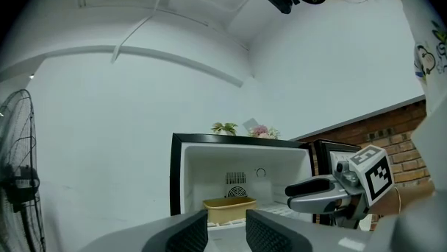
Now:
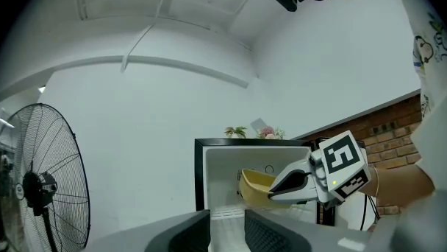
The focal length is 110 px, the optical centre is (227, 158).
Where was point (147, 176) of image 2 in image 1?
[128, 175]
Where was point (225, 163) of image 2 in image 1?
[212, 164]
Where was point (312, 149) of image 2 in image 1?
[310, 152]
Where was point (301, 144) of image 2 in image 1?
[298, 146]
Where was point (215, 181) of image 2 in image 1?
[199, 184]
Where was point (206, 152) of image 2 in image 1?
[185, 149]
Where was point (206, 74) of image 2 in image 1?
[199, 70]
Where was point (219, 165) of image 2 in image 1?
[205, 166]
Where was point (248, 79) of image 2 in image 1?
[243, 78]
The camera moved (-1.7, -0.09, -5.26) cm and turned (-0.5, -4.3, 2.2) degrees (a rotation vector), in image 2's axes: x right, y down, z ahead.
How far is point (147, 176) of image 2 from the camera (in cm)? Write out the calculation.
Match in image 1: (128, 175)
Lens distortion: too large to triangulate
Estimated depth ≈ 57.2 cm
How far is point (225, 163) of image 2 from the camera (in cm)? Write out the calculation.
Match in image 1: (212, 164)
Lens distortion: small
Without the rotation = (212, 164) rotated by (0.5, 4.3, -2.2) degrees = (221, 163)
Disparity in x = 221 - 225 = -4 px, too small to triangulate
Estimated depth ≈ 47.9 cm
